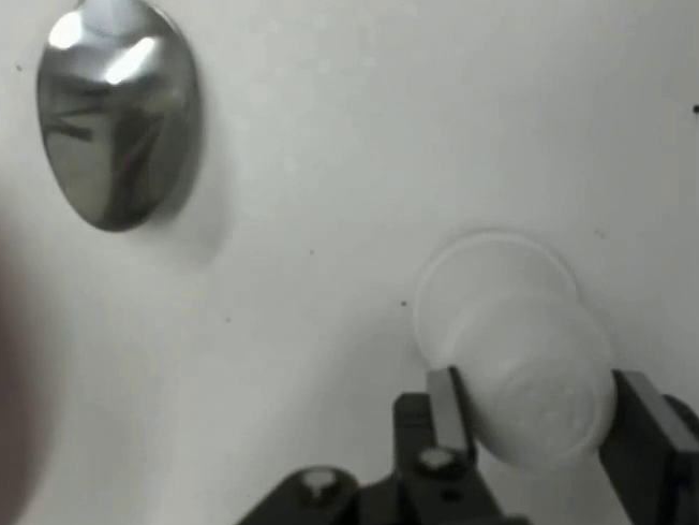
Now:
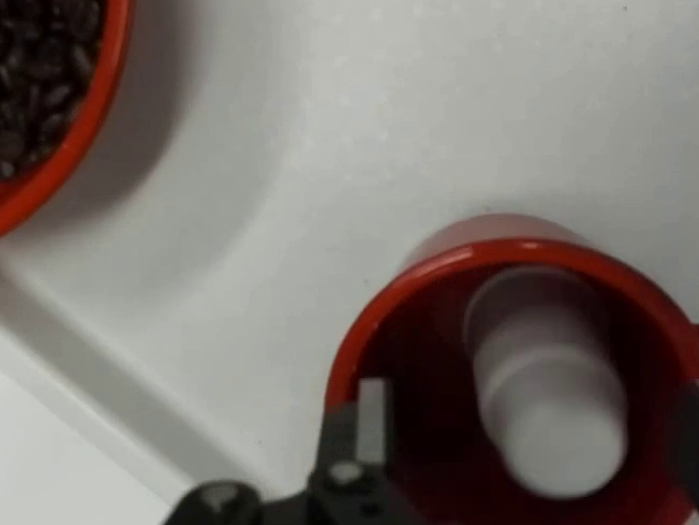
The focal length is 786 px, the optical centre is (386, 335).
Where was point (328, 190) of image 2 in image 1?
out of view
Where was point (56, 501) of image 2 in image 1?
out of view
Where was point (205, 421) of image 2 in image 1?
out of view
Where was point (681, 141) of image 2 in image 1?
[552, 490]
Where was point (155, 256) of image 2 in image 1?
out of view
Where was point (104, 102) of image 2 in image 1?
out of view
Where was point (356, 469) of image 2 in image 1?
on the gripper
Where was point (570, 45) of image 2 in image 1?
hidden
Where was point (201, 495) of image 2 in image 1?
on the gripper
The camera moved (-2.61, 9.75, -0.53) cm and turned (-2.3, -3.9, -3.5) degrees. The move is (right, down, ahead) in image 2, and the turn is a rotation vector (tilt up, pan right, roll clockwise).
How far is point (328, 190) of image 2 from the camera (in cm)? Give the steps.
In image 1: out of view, so can't triangulate
Depth ≈ 24.9 cm
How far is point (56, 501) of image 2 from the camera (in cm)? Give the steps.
In image 1: out of view, so can't triangulate
Depth ≈ 29.5 cm
